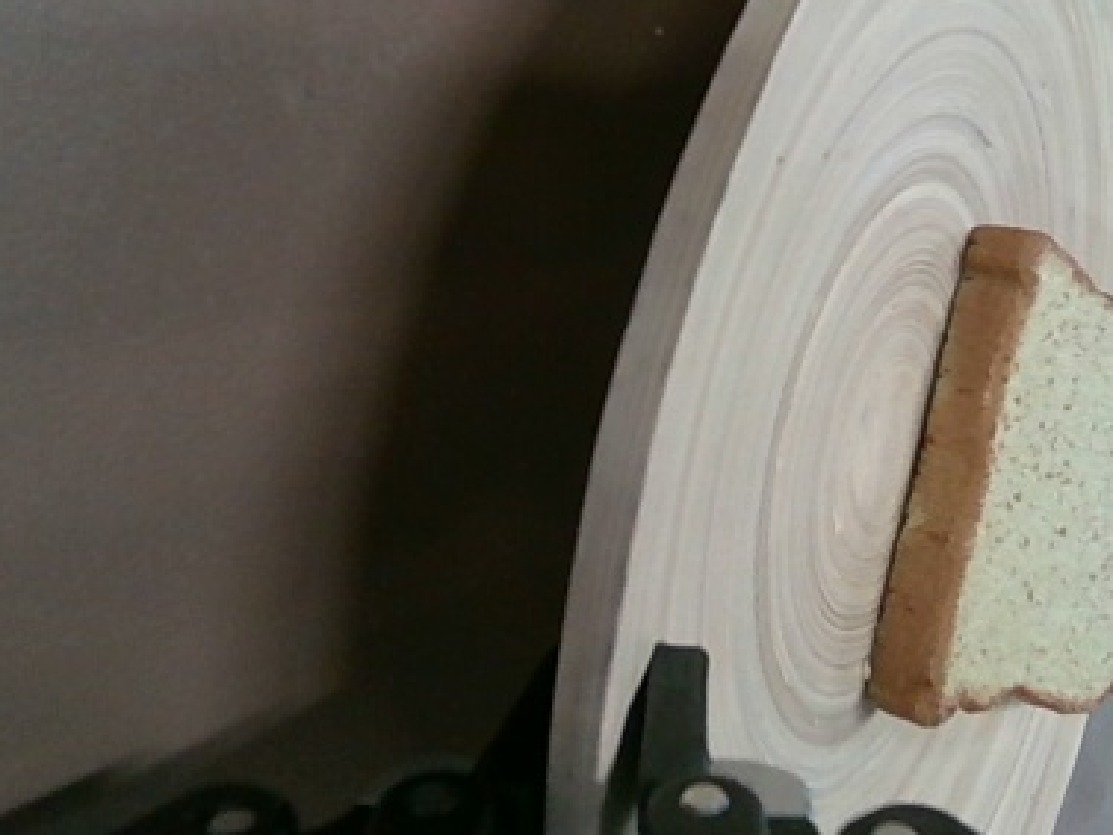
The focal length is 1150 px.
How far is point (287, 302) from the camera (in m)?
0.125
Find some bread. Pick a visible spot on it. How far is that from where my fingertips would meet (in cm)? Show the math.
Where the fingertips would meet: pixel (613, 714), depth: about 16.4 cm
Bread: pixel (1061, 476), depth: about 26.7 cm
Forward = object depth - fingertip depth = 26.7 - 16.4 = 10.3 cm
Right of the fingertips: about 9.8 cm
Down from the fingertips: about -1.7 cm
Distance = sqrt(forward^2 + right^2 + down^2) = sqrt(10.3^2 + 9.8^2 + (-1.7)^2) = 14.3 cm
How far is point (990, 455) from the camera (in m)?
0.242
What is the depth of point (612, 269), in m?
0.176
